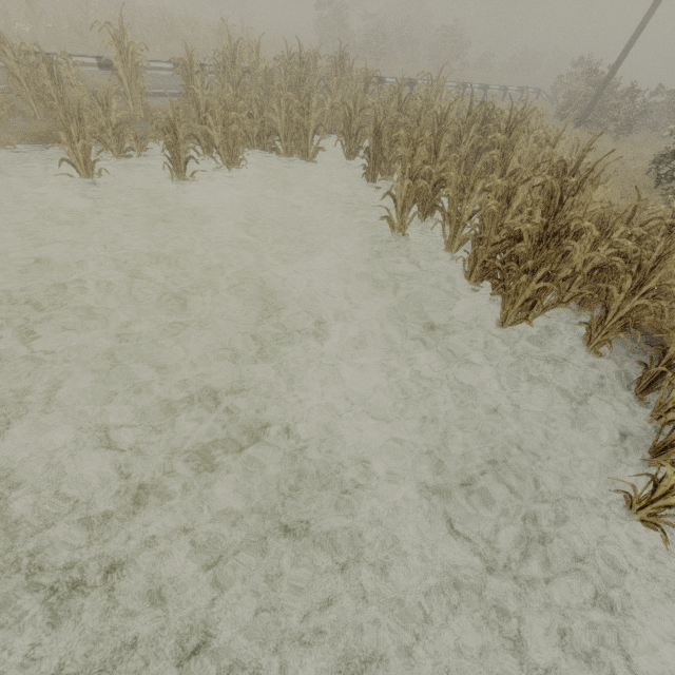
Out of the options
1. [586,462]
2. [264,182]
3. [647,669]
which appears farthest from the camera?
[264,182]

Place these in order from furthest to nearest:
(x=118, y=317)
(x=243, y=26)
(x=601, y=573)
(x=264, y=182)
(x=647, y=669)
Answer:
(x=243, y=26) > (x=264, y=182) > (x=118, y=317) > (x=601, y=573) > (x=647, y=669)

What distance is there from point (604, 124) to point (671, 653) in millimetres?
21477

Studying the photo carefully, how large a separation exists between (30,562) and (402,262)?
585 cm

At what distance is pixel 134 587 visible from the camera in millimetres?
2566

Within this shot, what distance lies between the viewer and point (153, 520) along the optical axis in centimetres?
291

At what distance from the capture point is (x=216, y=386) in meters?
3.98

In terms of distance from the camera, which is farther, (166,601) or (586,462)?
(586,462)

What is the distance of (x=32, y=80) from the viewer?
7293mm

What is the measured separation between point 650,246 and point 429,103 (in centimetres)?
700

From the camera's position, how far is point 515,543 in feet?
9.50

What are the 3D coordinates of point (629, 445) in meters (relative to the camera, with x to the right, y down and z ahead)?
(3.12, 1.15, 3.61)

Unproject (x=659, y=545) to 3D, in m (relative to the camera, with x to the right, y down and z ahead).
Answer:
(2.77, 1.79, 2.91)

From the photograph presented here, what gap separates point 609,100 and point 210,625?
71.0 feet

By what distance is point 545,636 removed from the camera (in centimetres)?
247

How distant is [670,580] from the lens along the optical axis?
8.94ft

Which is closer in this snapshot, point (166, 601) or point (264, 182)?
point (166, 601)

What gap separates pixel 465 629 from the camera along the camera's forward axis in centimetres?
249

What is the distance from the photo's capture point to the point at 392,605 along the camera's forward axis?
2.56 metres

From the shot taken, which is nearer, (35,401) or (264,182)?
(35,401)

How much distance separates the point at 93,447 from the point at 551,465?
454cm

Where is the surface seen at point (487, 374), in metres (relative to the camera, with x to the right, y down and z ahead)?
(1.89, 0.47, 4.25)
